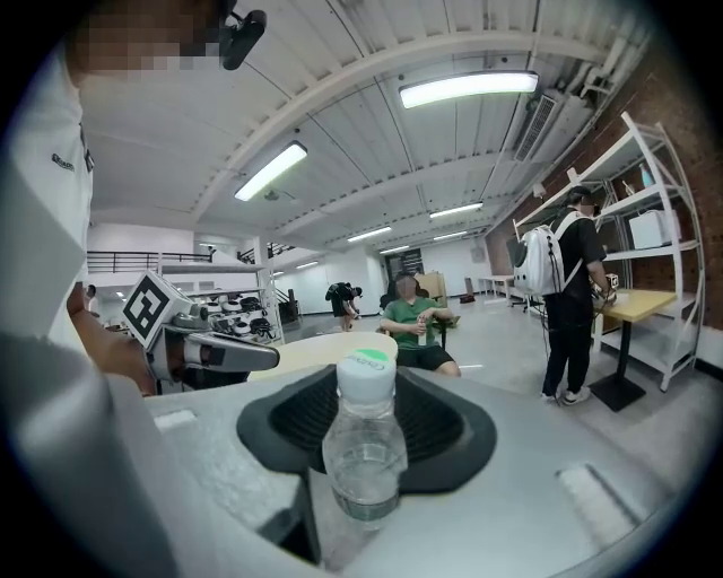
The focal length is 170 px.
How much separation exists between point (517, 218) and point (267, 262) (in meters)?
6.161

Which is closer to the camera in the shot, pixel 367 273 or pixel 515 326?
pixel 515 326

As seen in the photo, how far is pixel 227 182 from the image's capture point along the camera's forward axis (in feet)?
5.023

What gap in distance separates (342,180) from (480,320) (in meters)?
3.802

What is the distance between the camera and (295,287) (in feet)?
18.259

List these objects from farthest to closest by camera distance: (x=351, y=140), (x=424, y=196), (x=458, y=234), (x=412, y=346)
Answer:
(x=458, y=234)
(x=424, y=196)
(x=351, y=140)
(x=412, y=346)

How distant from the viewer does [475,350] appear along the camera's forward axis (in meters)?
2.063

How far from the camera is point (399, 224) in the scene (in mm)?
4475

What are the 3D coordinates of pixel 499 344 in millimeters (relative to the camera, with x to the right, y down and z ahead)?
(1841, 800, 1977)

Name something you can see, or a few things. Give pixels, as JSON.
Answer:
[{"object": "green-topped cap", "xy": [367, 367]}, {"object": "clear plastic bottle", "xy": [363, 453]}]

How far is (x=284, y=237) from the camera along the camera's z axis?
12.799ft

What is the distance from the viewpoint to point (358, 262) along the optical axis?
4.906 m

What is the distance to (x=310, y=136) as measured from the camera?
1.454 metres

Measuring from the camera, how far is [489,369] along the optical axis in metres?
1.525

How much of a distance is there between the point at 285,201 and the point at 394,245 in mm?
3286

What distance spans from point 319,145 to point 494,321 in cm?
414.5

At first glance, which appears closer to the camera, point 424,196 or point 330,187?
point 330,187

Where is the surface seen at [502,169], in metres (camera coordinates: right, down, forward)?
(2.485, -2.185, 2.305)
